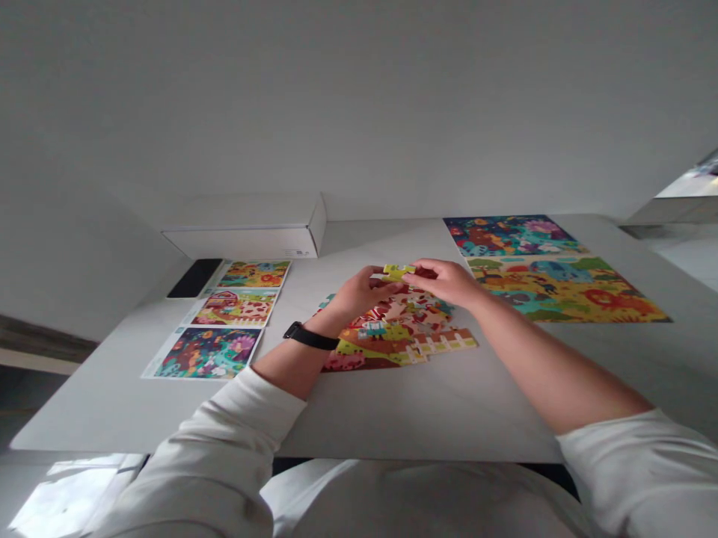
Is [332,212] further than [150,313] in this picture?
Yes

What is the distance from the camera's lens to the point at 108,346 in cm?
45.7

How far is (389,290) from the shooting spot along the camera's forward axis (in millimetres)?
395

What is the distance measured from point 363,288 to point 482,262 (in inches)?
14.62

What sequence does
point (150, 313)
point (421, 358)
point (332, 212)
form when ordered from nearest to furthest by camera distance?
1. point (421, 358)
2. point (150, 313)
3. point (332, 212)

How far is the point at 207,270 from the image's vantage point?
1.927 feet

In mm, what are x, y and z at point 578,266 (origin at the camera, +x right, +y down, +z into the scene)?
(523, -6, 567)

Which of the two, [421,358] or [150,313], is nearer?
[421,358]

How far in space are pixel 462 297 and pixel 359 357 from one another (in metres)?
0.220

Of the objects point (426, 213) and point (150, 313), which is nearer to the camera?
point (150, 313)

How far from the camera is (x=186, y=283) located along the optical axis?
55.9 centimetres

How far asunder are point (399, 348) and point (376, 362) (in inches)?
2.06

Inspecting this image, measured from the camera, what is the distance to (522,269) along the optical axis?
56.1cm

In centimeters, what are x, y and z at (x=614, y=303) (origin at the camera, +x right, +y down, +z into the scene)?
(52.7, 9.4, 48.7)

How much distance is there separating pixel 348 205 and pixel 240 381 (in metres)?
0.656

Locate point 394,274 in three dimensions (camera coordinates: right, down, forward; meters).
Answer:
(0.061, 0.013, 0.408)

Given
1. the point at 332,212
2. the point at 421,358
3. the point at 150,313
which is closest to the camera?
the point at 421,358

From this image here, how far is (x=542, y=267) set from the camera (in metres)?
0.566

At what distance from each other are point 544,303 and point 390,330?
330mm

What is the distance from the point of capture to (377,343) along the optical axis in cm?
41.9

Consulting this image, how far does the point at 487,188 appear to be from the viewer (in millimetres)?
768

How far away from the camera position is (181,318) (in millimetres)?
492

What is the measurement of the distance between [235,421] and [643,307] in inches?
30.33
